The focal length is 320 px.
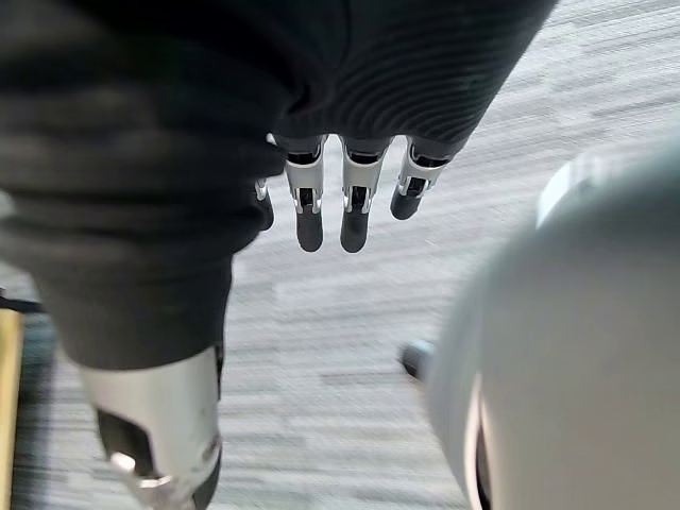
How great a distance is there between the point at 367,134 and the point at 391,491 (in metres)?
0.59

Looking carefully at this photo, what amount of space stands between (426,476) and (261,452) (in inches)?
11.59

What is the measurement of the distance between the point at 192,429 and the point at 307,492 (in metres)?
0.61

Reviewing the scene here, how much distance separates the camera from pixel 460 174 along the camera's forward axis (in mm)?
572

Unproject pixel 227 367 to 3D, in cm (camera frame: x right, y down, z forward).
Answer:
(-21.2, 20.4, 65.2)

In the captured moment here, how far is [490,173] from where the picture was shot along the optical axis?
55.6cm

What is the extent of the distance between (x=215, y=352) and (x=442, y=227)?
0.55m

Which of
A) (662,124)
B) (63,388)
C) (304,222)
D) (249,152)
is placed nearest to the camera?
(249,152)

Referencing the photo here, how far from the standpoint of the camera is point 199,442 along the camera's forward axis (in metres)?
0.07

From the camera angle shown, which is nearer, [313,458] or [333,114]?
[333,114]

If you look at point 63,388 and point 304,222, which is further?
point 63,388

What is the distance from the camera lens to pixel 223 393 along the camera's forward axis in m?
0.64

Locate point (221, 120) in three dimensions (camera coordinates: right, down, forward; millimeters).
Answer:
(-16, -21, 45)

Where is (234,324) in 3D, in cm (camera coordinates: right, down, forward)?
(-20.3, 12.0, 66.5)

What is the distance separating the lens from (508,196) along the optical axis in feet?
1.77

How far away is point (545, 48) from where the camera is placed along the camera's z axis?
1.872 ft

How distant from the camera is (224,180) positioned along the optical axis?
1.96 inches

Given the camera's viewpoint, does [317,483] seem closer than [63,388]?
Yes

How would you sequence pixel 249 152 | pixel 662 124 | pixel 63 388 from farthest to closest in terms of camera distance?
pixel 63 388
pixel 662 124
pixel 249 152

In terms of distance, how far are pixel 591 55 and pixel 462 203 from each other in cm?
33.2

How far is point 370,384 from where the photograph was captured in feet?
1.82

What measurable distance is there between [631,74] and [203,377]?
30.16 inches

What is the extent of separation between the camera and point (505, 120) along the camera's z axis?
1.860 ft
